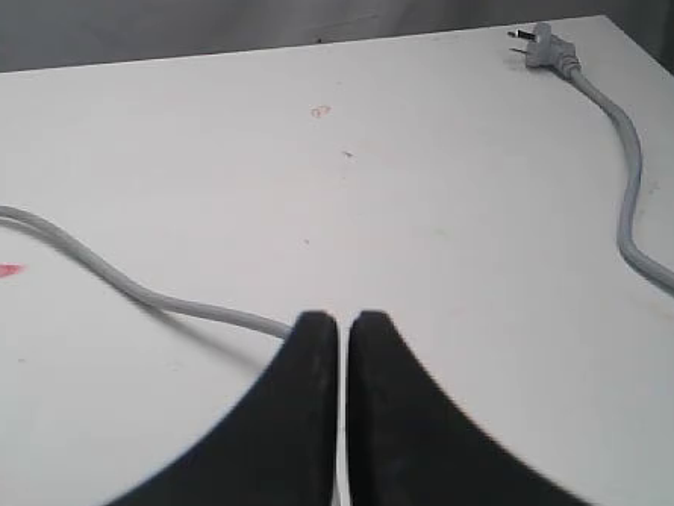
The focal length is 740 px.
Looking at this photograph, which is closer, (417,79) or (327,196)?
(327,196)

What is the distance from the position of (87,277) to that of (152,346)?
0.073 metres

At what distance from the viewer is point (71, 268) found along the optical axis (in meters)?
0.426

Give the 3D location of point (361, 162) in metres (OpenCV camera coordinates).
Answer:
(0.016, -0.060, 0.497)

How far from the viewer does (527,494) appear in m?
0.068

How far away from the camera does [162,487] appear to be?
0.226 feet

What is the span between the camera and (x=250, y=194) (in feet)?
1.555

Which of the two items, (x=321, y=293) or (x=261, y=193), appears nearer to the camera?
(x=321, y=293)

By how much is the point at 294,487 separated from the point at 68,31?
94.1 cm

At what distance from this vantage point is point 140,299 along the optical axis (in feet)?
1.319

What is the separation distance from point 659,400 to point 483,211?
0.499 ft

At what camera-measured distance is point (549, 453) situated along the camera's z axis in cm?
31.5

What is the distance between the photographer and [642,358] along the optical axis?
0.353m

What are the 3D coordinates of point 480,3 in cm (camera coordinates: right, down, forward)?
(18.9, -32.7, 96.1)

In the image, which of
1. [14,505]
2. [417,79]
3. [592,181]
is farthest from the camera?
[417,79]

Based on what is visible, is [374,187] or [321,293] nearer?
[321,293]

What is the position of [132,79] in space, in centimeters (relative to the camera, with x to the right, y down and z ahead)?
(-17.2, -14.6, 61.9)

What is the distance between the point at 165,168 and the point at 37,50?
51.7 cm

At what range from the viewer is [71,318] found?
393 mm

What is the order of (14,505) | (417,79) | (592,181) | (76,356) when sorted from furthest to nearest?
(417,79)
(592,181)
(76,356)
(14,505)

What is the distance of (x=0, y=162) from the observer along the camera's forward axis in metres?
0.523

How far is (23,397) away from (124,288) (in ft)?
0.256
